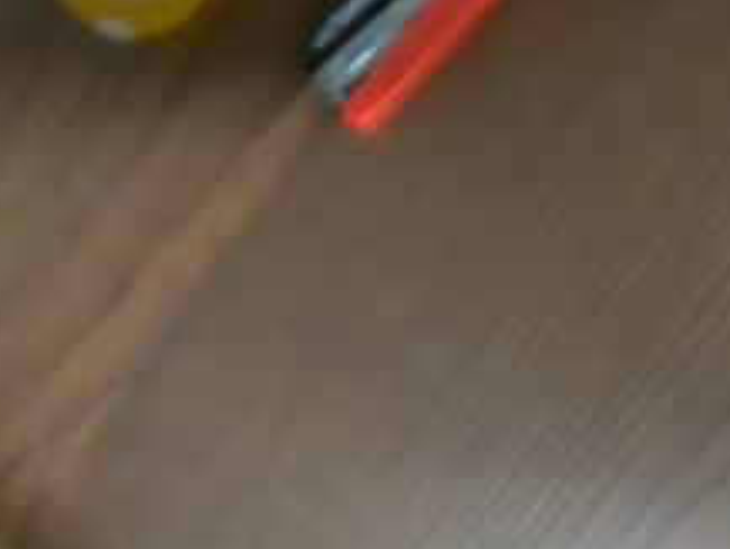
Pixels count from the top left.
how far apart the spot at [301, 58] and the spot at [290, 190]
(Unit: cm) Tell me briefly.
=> About 5 cm, straight-line.
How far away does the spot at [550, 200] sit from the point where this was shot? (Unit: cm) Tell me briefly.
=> Depth: 37 cm.
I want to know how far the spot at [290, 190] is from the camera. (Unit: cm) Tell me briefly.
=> It's about 37 cm away.
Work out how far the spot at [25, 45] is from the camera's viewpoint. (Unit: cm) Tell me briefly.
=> 39 cm, roughly.
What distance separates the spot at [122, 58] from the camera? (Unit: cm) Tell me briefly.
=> About 38 cm.
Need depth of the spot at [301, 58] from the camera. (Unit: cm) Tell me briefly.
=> Somewhere near 38 cm.
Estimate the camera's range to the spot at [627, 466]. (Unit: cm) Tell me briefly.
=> It's 36 cm away.
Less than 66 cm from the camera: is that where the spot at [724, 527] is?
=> yes
